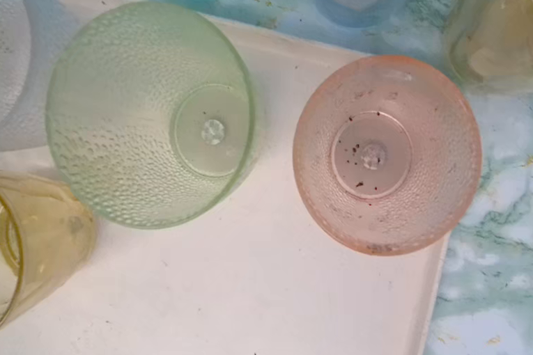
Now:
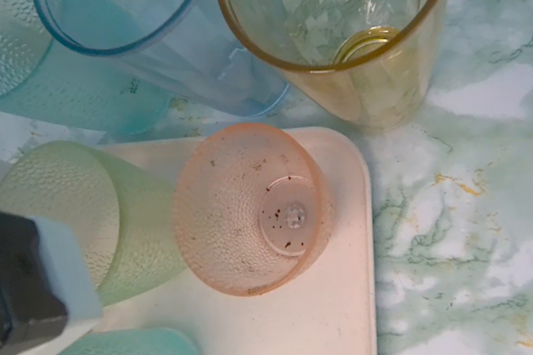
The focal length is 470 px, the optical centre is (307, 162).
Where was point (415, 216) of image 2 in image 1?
[496, 191]
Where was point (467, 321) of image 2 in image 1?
[517, 304]
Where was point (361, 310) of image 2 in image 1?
[422, 271]
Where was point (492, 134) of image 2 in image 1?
out of view
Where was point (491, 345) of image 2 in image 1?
[532, 330]
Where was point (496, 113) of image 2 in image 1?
out of view
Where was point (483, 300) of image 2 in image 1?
out of view
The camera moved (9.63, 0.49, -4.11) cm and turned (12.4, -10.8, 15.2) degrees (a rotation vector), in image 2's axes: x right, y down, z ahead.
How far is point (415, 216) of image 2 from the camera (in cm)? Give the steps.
Same point in image 1: (496, 191)
Lens distortion: small
Without the rotation = (496, 191) rotated by (-12.4, 10.8, -15.2) degrees = (631, 232)
Shift in x = 631 - 415 = 216 px
Pixels from centre = 631 - 307 = 324 px
Depth = (focal length * move right - pixels from centre * move ahead) / shift = (470 * 9.63 - 324 * (-4.11)) / 216 = (4526.1 - (-1331.64)) / 216 = 5857.74 / 216 = 27.1 cm
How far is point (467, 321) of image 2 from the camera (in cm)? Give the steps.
Same point in image 1: (517, 304)
Lens distortion: small, but non-square pixels can throw off triangulation
Depth ≈ 25.7 cm
